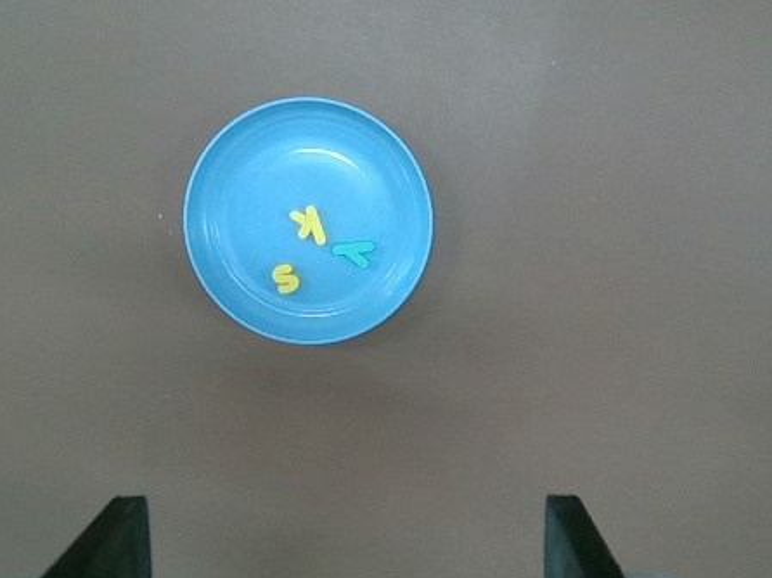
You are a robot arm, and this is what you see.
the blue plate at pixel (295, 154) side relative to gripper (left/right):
left
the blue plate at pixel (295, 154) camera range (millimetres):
546
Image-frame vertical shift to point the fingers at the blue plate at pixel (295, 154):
up
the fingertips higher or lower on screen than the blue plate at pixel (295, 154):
lower
